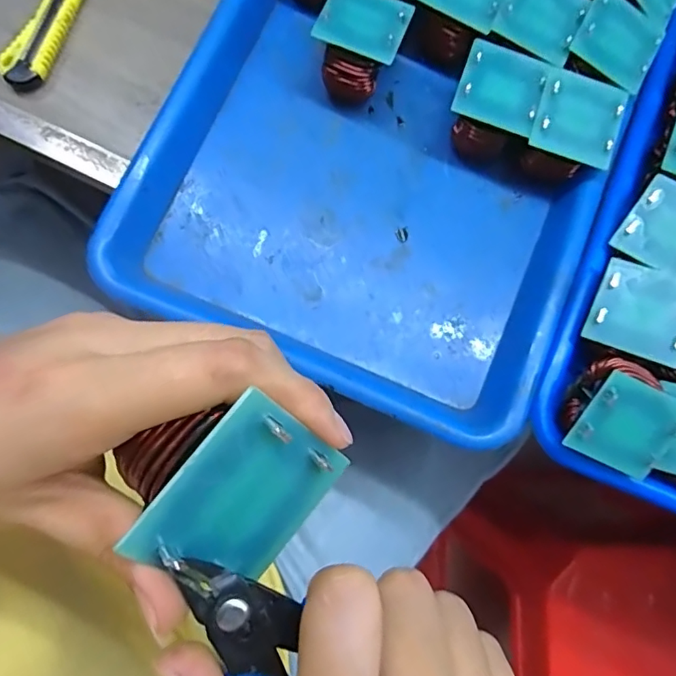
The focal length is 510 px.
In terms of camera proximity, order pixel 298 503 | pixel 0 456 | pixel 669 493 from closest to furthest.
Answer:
pixel 0 456, pixel 298 503, pixel 669 493

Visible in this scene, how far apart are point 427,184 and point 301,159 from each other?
0.261 feet

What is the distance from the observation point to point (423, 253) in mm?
311

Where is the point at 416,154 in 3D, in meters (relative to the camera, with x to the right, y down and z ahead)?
(0.050, -0.115, 0.322)

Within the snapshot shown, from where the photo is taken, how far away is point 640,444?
25.3cm

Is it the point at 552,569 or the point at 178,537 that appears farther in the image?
the point at 552,569

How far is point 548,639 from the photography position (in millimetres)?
509

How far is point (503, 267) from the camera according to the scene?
313 millimetres

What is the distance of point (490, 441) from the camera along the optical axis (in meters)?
0.268

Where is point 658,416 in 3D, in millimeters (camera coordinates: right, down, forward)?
(156, 38, 249)

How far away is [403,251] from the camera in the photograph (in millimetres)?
310

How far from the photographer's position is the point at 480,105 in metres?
0.282

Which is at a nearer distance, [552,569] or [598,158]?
[598,158]

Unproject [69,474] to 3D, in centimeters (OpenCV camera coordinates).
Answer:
(-6.9, 3.5, 13.1)

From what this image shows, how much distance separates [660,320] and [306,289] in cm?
18.9

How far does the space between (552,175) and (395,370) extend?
153 millimetres

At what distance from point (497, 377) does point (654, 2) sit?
0.235m

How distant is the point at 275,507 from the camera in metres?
0.136

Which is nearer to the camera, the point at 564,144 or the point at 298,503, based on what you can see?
the point at 298,503

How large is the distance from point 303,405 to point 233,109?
0.254 m

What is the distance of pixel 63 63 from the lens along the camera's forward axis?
0.320 meters

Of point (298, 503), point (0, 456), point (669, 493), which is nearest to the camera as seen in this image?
point (0, 456)

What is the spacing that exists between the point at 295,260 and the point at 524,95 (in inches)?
6.23
